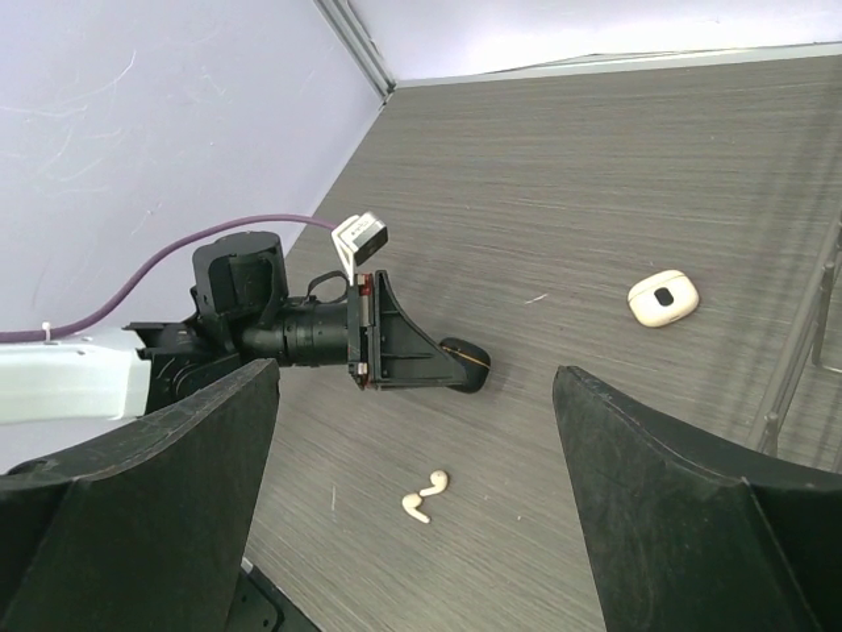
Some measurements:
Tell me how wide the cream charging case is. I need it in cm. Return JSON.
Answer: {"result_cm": 5.3}
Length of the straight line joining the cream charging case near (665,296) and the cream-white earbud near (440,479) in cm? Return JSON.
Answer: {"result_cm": 25.5}
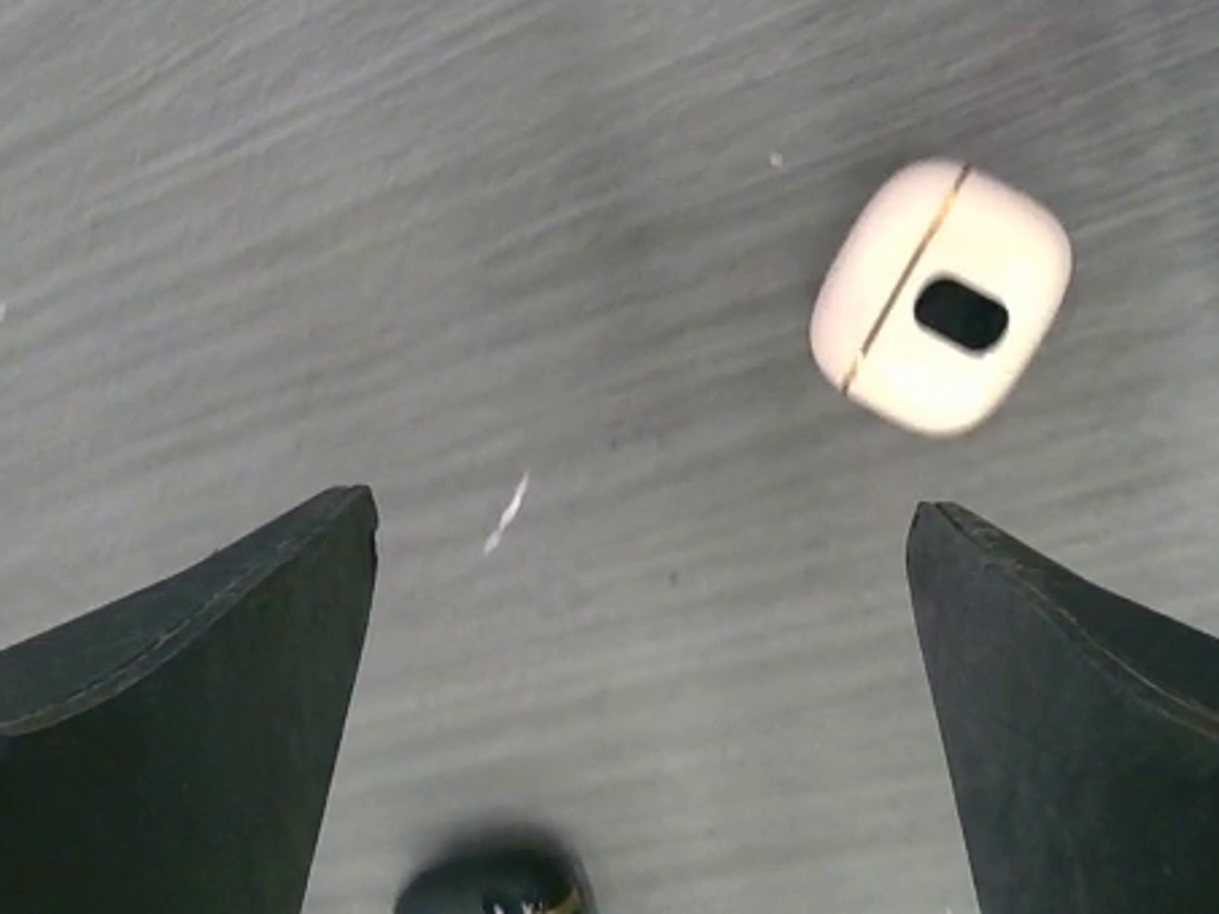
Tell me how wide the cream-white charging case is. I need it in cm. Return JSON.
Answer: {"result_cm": 4.4}
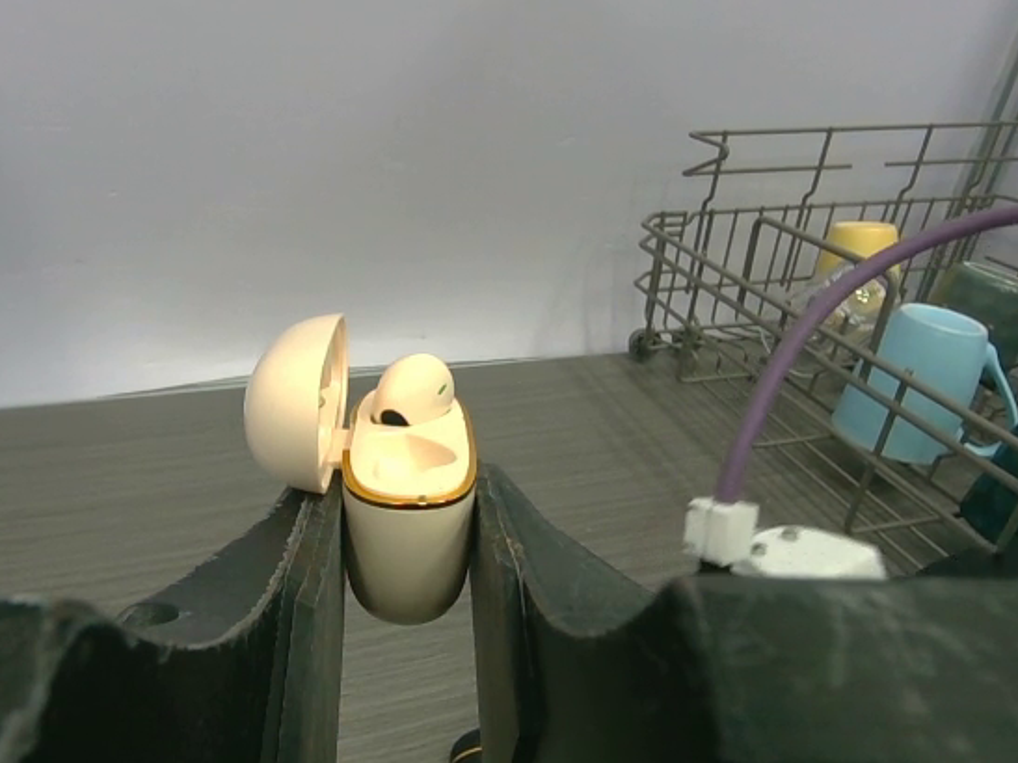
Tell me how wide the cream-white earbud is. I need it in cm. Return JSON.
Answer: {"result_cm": 1.5}
